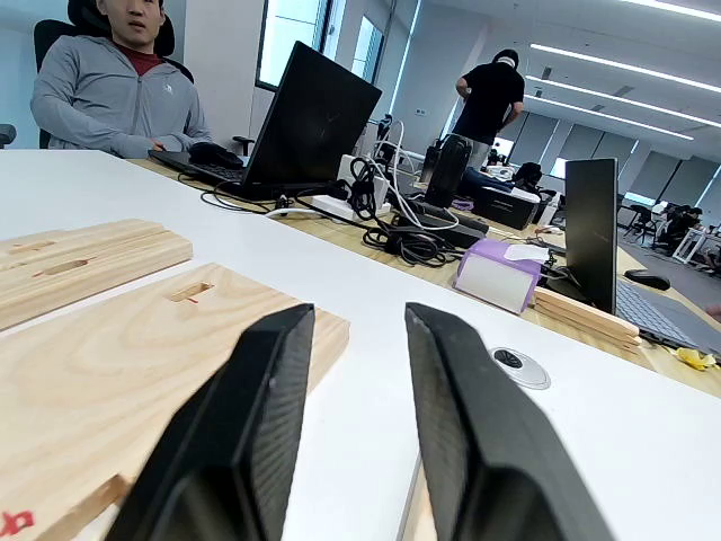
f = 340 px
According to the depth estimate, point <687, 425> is 0.31 meters from the camera.
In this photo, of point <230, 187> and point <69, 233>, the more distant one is point <230, 187>.
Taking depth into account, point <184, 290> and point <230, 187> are 0.43 meters apart.
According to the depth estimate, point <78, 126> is 0.90 meters from the camera.
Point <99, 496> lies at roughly 0.13 meters from the camera.
